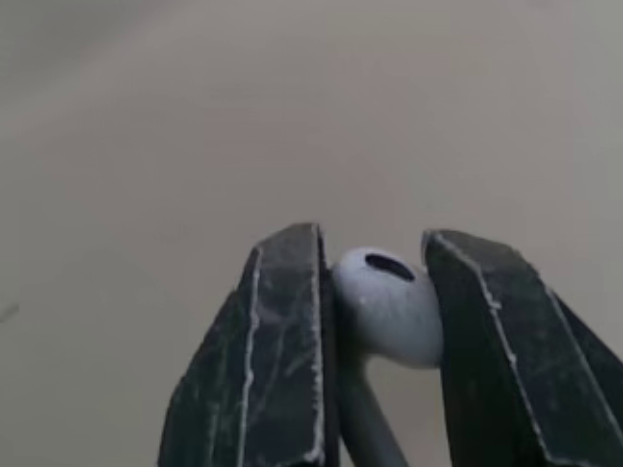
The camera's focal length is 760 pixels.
Query: Find the depth of pixel 504,412.
Result: 0.067 metres
Query: Find the depth of the earbud near 387,304.
Result: 0.087 metres
Query: Find the depth of pixel 283,398.
Result: 0.065 metres
Query: Find the depth of pixel 8,95.
Result: 0.148 metres
Query: Find the depth of pixel 460,337.
Result: 0.081 metres
Query: Find the depth of pixel 133,35.
Result: 0.157 metres
